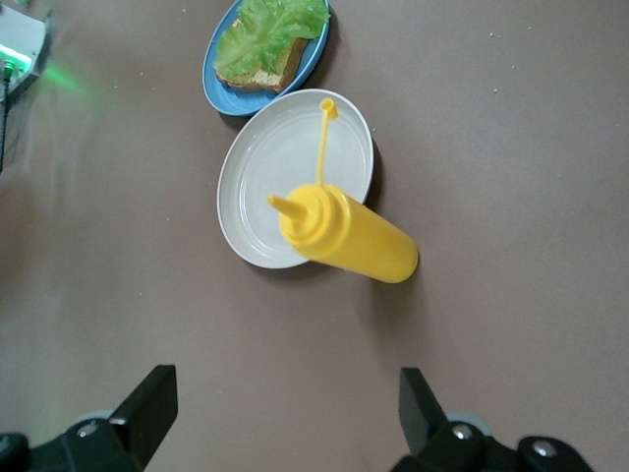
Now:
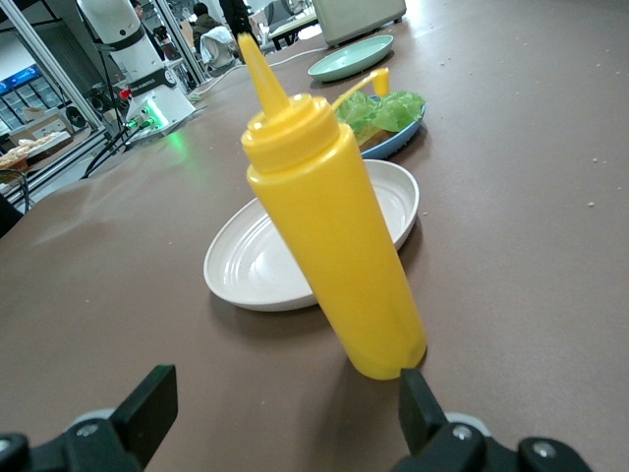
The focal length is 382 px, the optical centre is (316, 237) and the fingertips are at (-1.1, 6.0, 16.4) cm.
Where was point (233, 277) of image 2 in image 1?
[248, 231]
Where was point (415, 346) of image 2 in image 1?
[411, 260]
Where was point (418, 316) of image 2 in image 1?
[410, 240]
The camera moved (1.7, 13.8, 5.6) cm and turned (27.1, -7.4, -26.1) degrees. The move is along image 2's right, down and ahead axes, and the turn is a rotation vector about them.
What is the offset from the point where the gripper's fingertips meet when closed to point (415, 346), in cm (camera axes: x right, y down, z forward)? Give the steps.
Same point in image 1: (411, 260)
Lens distortion: small
Without the rotation = (411, 260) rotated by (-27.1, 7.4, 26.1) degrees = (416, 528)
Shift in y = 528 − 346 = 182 px
Pixels from centre = 528 − 237 = 291 px
Depth = (focal length × move down − pixels from centre × move ahead) ÷ shift = (382 × 13.8 − 291 × 5.6) ÷ 182 = (5271.6 − 1629.6) ÷ 182 = 3642 ÷ 182 = 20.0 cm
Right of the camera = (x − centre x) × depth ÷ focal length = (415 − 316) × 20.0 ÷ 382 = 5.2 cm
Down from the camera = (y − centre y) × depth ÷ focal length = (346 − 237) × 20.0 ÷ 382 = 5.7 cm
From the fingertips = (right, down, depth) − fingertips = (5.2, 5.7, 20.0) − (-1.1, 6.0, 16.4) = (6.3, -0.3, 3.6) cm
Would closing now pinch that exact spot? no
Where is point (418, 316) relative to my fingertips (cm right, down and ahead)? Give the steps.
Same point in image 1: (410, 240)
Lens distortion: small
Without the rotation = (410, 240) rotated by (-27.1, 7.4, 26.1) degrees = (423, 500)
Shift in y = 500 − 316 = 184 px
Pixels from centre = 500 − 237 = 263 px
Depth = (focal length × move down − pixels from centre × move ahead) ÷ shift = (382 × 13.8 − 263 × 5.6) ÷ 184 = (5271.6 − 1472.8) ÷ 184 = 3798.8 ÷ 184 = 20.6 cm
Right of the camera = (x − centre x) × depth ÷ focal length = (418 − 316) × 20.6 ÷ 382 = 5.5 cm
Down from the camera = (y − centre y) × depth ÷ focal length = (316 − 237) × 20.6 ÷ 382 = 4.3 cm
From the fingertips = (right, down, depth) − fingertips = (5.5, 4.3, 20.6) − (-1.1, 6.0, 16.4) = (6.6, -1.7, 4.2) cm
Would closing now pinch that exact spot? no
